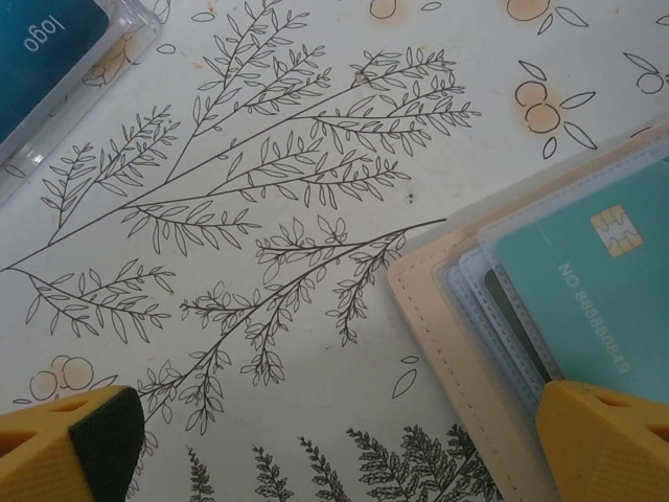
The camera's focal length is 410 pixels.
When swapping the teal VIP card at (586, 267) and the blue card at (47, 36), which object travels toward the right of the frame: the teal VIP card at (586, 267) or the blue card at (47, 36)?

The blue card

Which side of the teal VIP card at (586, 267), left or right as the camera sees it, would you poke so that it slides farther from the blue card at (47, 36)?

Left

